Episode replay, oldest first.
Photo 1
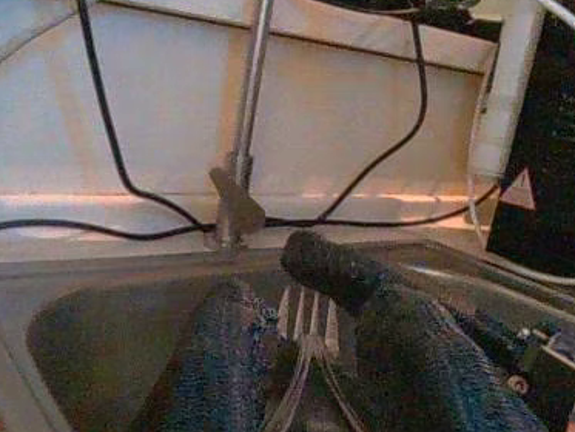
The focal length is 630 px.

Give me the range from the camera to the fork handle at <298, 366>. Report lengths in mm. 103 mm
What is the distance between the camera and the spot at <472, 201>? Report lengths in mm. 780 mm
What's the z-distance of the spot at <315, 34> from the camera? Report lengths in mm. 634 mm
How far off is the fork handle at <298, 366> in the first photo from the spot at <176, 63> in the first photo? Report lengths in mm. 507 mm
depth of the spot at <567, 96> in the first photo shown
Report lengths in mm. 656 mm
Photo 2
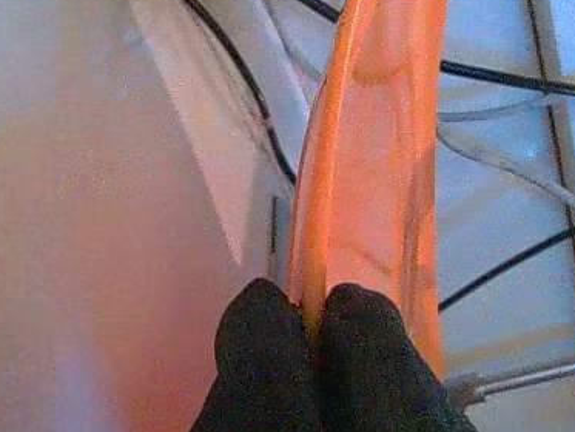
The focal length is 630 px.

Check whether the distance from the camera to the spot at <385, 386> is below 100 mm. yep
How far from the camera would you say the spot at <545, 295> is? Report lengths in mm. 557 mm
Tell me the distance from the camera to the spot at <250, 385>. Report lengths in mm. 69 mm
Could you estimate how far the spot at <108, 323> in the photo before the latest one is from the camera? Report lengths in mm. 475 mm
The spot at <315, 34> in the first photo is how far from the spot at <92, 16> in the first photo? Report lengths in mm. 221 mm
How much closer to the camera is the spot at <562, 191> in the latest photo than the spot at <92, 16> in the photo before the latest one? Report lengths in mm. 86 mm
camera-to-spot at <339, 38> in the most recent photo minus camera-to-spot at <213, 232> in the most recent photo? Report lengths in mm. -174 mm
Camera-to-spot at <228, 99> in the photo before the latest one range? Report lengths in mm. 616 mm
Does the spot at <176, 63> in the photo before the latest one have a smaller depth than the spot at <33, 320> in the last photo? nope
